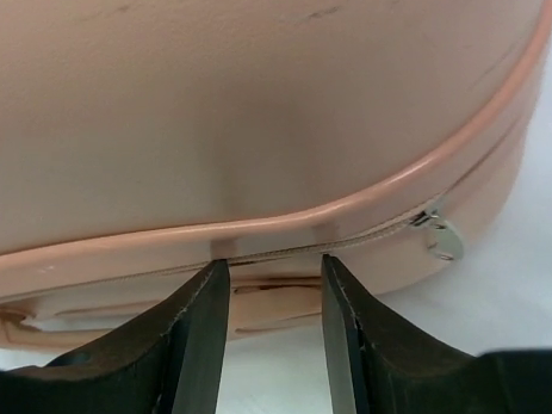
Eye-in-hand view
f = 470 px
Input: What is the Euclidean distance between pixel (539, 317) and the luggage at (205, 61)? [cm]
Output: around 18.8 centimeters
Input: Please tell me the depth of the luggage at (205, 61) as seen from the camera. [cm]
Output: around 11.4 centimeters
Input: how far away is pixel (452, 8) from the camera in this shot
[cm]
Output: around 11.6 centimeters
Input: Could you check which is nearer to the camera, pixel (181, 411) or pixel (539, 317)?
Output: pixel (181, 411)
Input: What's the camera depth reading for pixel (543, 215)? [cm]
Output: around 22.8 centimeters
